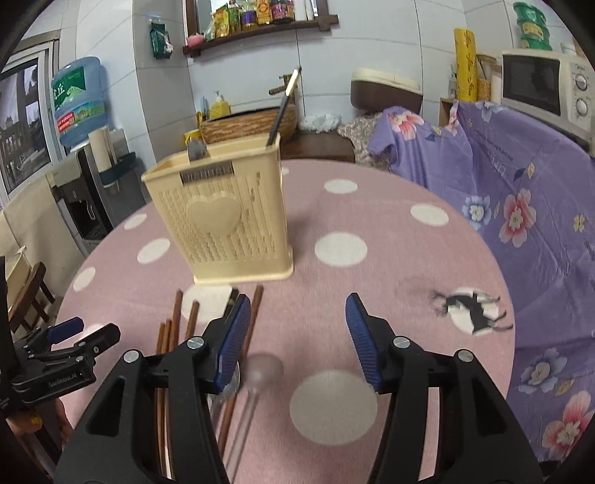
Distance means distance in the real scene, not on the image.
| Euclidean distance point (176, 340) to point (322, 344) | 15.8 cm. |
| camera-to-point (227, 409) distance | 14.9 cm. |
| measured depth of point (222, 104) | 95.4 cm. |
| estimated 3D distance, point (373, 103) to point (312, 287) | 80.0 cm. |
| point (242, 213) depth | 21.8 cm. |
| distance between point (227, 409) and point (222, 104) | 119.1 cm. |
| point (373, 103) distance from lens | 73.4 cm. |
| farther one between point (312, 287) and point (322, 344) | Point (312, 287). |
